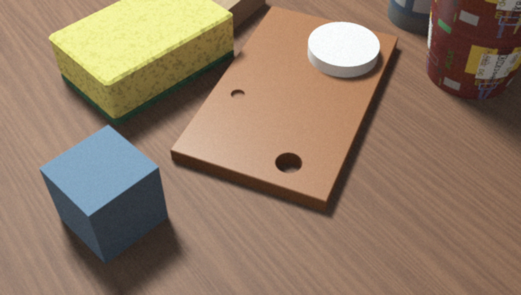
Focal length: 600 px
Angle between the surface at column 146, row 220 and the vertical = 0 degrees
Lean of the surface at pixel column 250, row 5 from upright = 0 degrees
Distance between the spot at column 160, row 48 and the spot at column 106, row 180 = 126 mm
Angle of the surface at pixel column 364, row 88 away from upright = 90 degrees
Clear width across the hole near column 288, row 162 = 18 mm
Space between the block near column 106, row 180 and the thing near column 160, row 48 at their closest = 46 mm
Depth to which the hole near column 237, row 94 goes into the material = 3 mm
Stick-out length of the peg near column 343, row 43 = 11 mm
